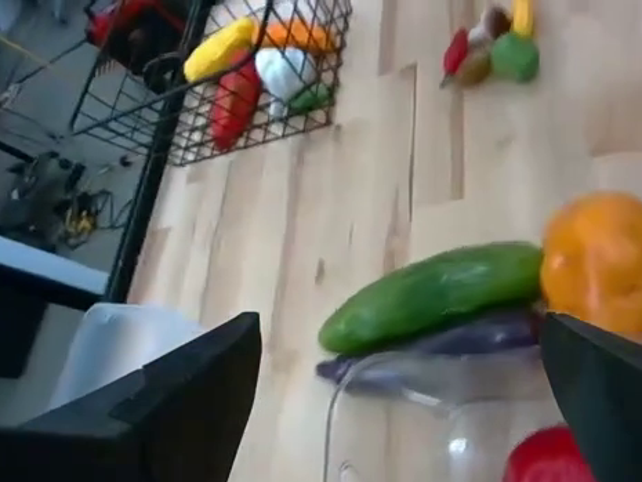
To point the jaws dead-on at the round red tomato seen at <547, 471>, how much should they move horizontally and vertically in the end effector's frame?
right: 0.071 m, down: 0.102 m
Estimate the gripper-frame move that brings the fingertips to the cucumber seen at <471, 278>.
right: 0.056 m, down: 0.053 m, forward: 0.156 m
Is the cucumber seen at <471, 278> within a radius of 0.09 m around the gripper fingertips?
no
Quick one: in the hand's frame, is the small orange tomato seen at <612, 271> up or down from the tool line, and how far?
down: 0.025 m
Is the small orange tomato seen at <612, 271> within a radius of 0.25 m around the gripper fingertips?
yes
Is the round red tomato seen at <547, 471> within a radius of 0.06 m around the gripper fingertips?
no
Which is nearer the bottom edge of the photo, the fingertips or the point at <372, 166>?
the fingertips
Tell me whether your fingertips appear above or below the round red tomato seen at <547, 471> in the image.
above
